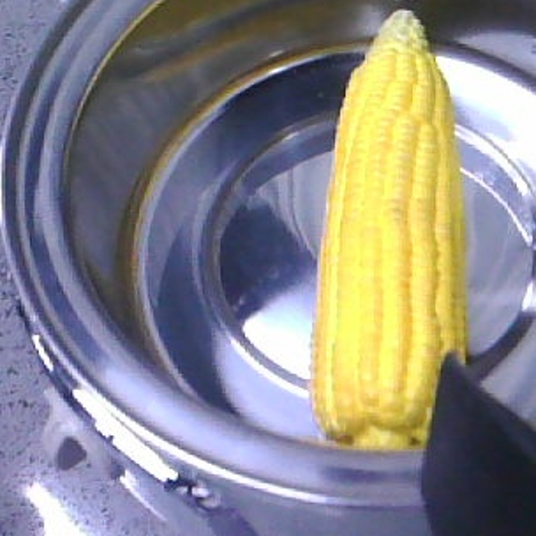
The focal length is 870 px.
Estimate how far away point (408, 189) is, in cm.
29.8
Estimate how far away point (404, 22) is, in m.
0.346
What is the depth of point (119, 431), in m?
0.245
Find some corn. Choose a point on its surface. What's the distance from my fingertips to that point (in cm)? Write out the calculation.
Where the fingertips would meet: pixel (200, 455), depth ≈ 11.7 cm
Corn: pixel (388, 325), depth ≈ 27.2 cm
Forward = object depth - fingertip depth = 27.2 - 11.7 = 15.5 cm
Right of the fingertips ≈ 6.3 cm
Down from the fingertips ≈ 0.2 cm
Straight-line distance = sqrt(forward^2 + right^2 + down^2) = sqrt(15.5^2 + 6.3^2 + 0.2^2) = 16.7 cm
